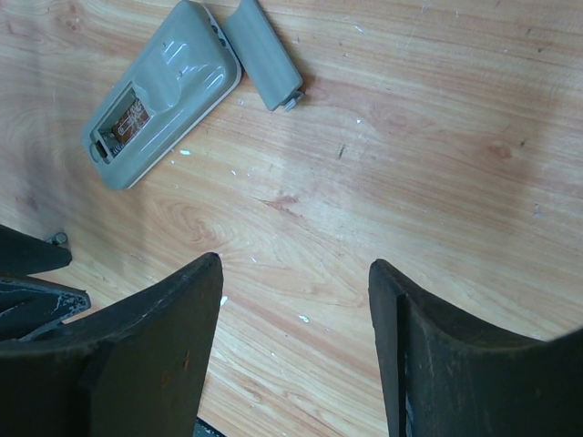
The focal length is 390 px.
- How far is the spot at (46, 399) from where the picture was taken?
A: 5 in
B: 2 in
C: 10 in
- B
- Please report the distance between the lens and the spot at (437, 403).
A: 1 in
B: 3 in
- B
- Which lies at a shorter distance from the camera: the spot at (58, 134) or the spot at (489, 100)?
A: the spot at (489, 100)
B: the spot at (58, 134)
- A
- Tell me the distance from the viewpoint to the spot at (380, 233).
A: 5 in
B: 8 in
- B
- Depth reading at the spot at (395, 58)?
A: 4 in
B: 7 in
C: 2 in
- B
